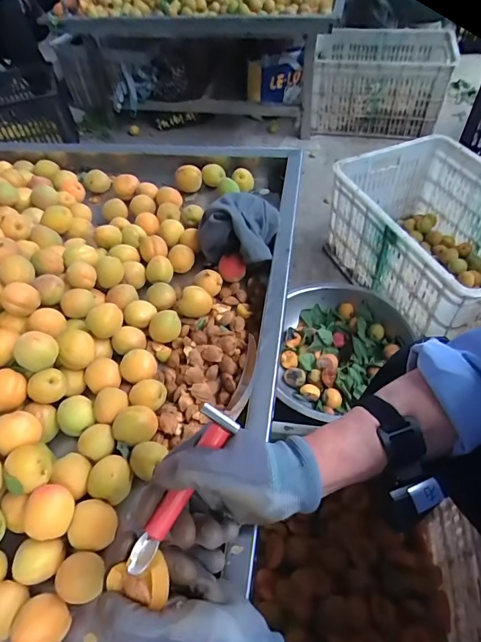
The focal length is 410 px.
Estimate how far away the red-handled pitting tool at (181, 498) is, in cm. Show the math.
Edge pixels: (227, 415), (126, 567)
Actual size across the view: about 13.9 cm
Apparent size = sqrt((227 - 126)^2 + (567 - 415)^2) = 182 px
Depth = focal length * actual size / apparent size = 410 * 13.9 / 182 = 31.3 cm
